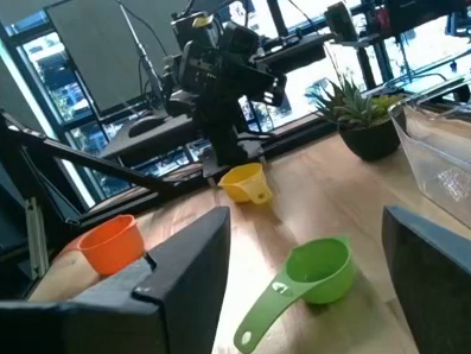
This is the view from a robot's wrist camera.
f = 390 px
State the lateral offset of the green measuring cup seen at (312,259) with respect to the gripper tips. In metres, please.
0.027 metres to the right
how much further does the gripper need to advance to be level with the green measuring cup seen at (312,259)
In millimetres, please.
231 millimetres
